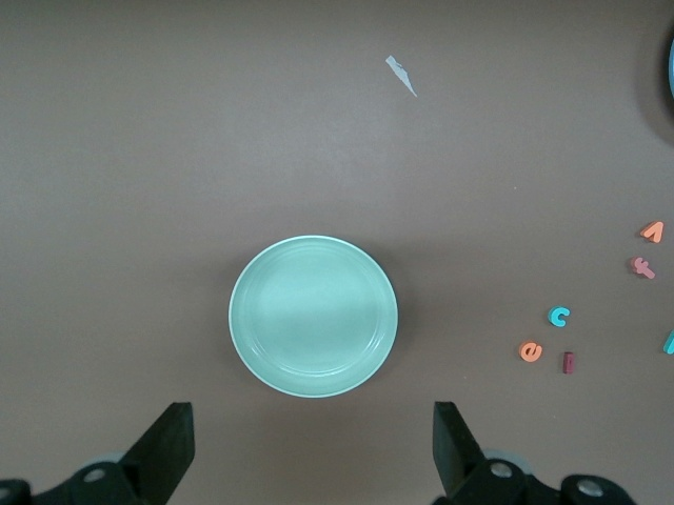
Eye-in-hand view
the green plate width, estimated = 0.198 metres
camera depth of the green plate = 0.501 metres
